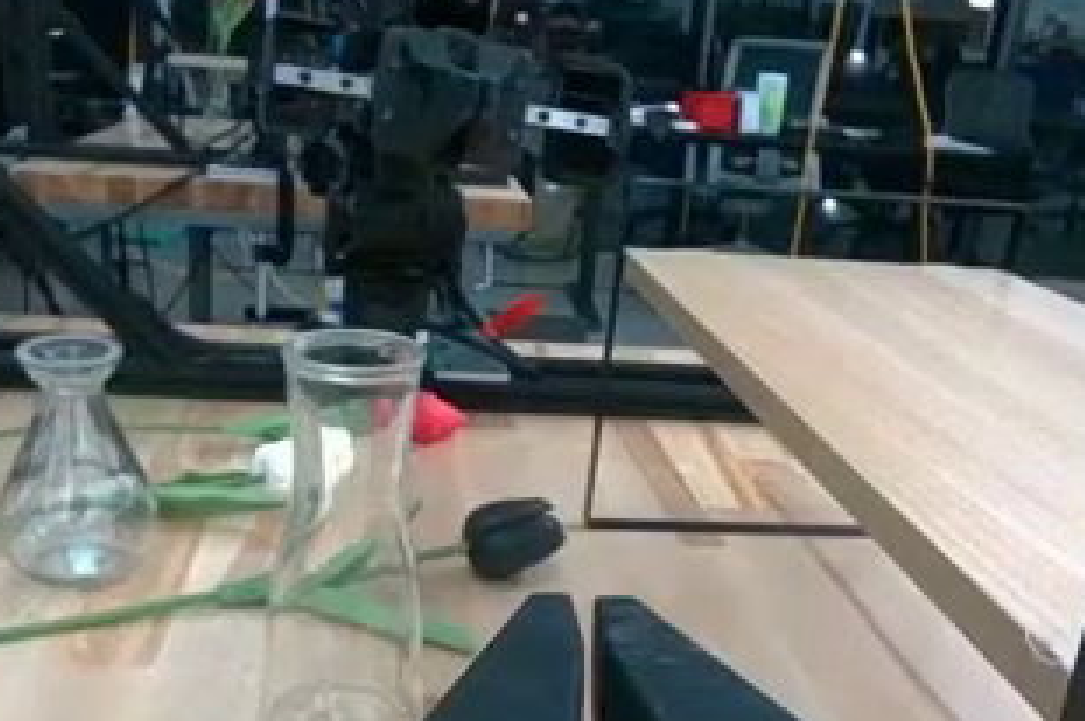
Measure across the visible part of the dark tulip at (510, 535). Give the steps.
Real span ~ 4.2 cm
Opposite edges: (470, 556), (551, 515)
Span in the image = sqrt((551 - 470)**2 + (556 - 515)**2) = 91 px
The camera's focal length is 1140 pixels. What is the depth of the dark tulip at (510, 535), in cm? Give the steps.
Distance = focal length * real span / span in the image = 1140 * 4.2 / 91 = 52.6 cm
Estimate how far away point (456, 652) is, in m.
0.468
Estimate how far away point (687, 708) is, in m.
0.079
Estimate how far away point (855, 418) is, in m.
0.322
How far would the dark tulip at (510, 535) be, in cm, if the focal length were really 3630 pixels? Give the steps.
Distance = focal length * real span / span in the image = 3630 * 4.2 / 91 = 167.5 cm
